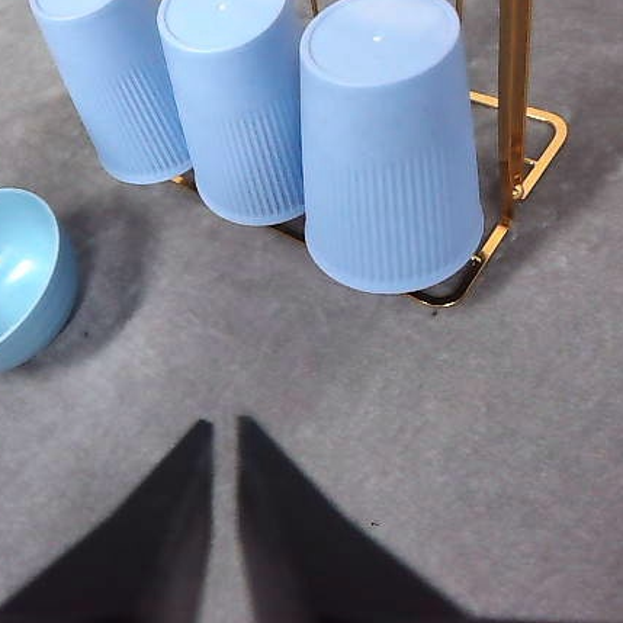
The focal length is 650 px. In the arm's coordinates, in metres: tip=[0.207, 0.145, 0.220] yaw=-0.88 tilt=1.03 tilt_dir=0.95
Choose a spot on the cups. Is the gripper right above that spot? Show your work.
Cups: pixel (389, 134)
Where the gripper would land: (403, 607)
Gap right in the picture ≈ 0.037 m (as if seen from straight overhead; perspective puts the point's pixel left of the landing spot)
Gap up in the picture ≈ 0.133 m
Picture right, in the arm's axes = (cos(yaw), sin(yaw)) = (cos(-0.88), sin(-0.88)) = (0.637, -0.771)
Picture up, in the arm's axes = (-sin(yaw), cos(yaw)) = (0.771, 0.637)
Move = gap right × picture right + gap up × picture up = 0.037 × (0.637, -0.771) + 0.133 × (0.771, 0.637) = (0.126, 0.056) m
New position = tip + move = (0.207, 0.145) + (0.126, 0.056) = (0.333, 0.201) m
Length of the move = √(0.126² + 0.056²) = 0.138 m
Lined up (within 0.02 m)? 0.138 ≥ 0.02, so no
